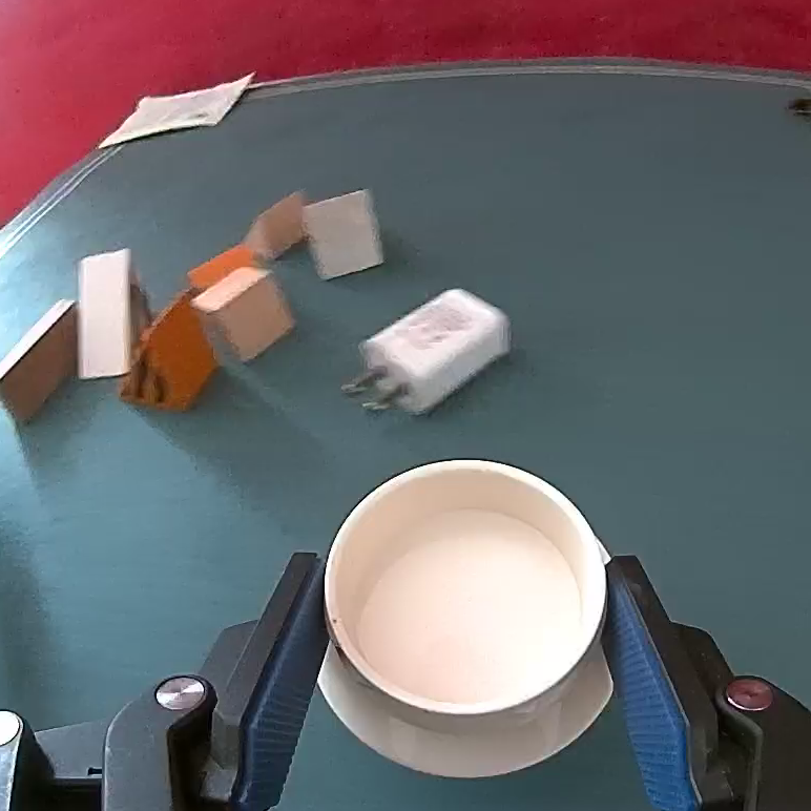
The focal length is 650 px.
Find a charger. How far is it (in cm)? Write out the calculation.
Position in the image: (450, 338)
Endpoints: (359, 398), (498, 310)
Size in pixels = sqrt((498 - 359)^2 + (398 - 310)^2) = 165 px
Real size: about 6.1 cm
Distance from the camera = focal length * real size / size in pixels = 650 * 6.1 / 165 = 24.0 cm
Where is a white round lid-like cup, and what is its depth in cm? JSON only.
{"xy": [461, 576], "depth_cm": 12.2}
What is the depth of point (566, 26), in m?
0.509
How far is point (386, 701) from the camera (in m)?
0.104
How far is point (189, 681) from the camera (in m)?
0.078
